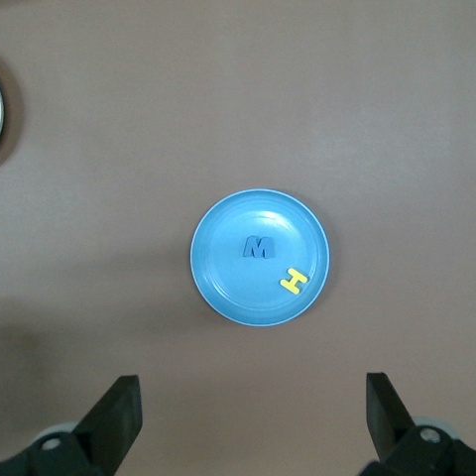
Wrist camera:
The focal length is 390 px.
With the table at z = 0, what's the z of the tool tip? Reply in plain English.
To bring its tips level with the table, the hand must descend 16.0 in.
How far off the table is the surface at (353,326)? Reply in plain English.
The surface at (353,326) is 0.0 in above the table.
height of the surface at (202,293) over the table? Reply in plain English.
Measured up from the table, the surface at (202,293) is at 1.0 in.
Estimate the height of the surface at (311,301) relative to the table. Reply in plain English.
The surface at (311,301) is 1.0 in above the table.
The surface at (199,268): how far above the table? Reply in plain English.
Relative to the table, the height of the surface at (199,268) is 0.7 in.
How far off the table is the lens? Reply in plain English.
The lens's height over the table is 22.1 in.
